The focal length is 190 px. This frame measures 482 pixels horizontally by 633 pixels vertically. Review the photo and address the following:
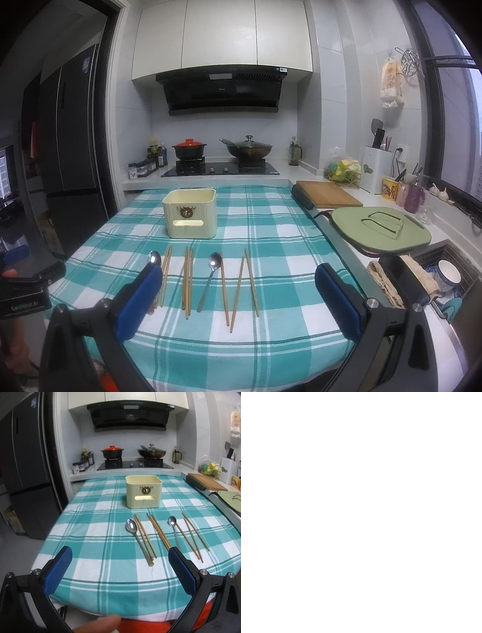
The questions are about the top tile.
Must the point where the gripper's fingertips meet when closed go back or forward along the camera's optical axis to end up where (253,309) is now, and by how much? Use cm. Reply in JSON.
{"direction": "forward", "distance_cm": 19.8}

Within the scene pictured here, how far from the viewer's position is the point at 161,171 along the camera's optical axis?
1.26 metres

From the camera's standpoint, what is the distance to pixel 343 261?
1.430 ft

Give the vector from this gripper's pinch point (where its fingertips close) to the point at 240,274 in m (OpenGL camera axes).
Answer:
(0.006, -0.121, -0.296)

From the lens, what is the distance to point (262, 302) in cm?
34.2

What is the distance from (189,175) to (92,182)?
0.67 metres

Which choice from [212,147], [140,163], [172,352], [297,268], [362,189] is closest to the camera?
[172,352]

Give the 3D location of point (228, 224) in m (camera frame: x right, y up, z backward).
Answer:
(-0.032, -0.056, -0.660)

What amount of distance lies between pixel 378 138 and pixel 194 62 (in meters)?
1.18

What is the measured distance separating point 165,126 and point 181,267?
137.2 cm

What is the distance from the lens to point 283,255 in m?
0.49

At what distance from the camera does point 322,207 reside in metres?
0.62

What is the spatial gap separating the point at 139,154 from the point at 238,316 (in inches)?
51.48

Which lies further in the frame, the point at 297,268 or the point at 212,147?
the point at 212,147

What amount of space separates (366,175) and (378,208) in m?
0.34

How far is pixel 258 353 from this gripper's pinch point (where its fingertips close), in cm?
23.0

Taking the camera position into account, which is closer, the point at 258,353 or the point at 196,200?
the point at 258,353

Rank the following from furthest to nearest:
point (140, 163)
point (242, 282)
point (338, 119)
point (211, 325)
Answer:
point (140, 163), point (338, 119), point (242, 282), point (211, 325)

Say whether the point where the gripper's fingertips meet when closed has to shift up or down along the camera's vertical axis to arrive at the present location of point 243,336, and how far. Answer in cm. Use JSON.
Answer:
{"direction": "down", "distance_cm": 18.7}

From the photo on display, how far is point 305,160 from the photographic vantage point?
1.28 meters

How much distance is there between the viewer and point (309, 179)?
1.00m

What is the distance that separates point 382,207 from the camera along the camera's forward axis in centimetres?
59.7

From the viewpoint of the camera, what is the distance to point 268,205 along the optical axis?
811 mm

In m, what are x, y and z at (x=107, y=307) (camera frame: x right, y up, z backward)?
(-0.061, -0.046, -0.061)

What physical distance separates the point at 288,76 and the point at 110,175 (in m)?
1.42

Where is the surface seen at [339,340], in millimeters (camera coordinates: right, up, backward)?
(181, -236, -231)

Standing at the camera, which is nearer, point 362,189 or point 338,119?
point 362,189
